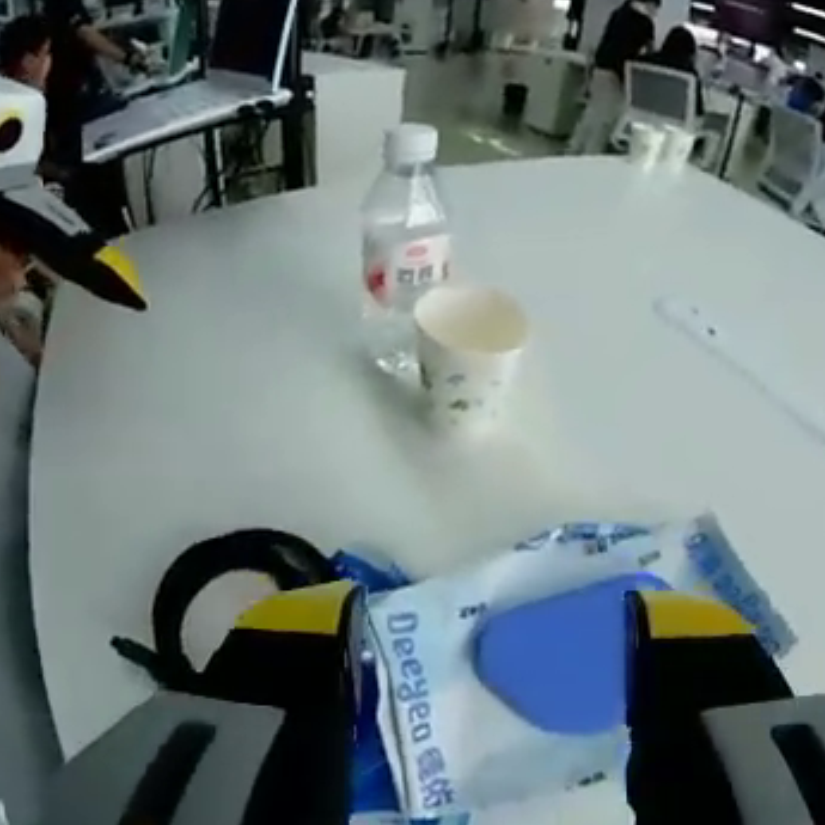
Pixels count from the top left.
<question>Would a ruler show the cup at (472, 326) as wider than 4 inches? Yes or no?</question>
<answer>no</answer>
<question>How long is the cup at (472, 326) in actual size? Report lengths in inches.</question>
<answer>3.6 inches</answer>
